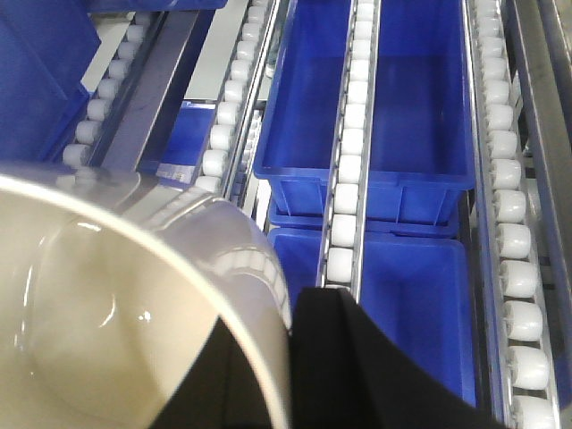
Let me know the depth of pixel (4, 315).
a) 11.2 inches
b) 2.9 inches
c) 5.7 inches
c
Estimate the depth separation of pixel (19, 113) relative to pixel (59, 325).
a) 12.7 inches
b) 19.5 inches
a
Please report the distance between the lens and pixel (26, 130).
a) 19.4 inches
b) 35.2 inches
a
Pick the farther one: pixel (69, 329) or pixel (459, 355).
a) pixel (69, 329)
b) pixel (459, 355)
b
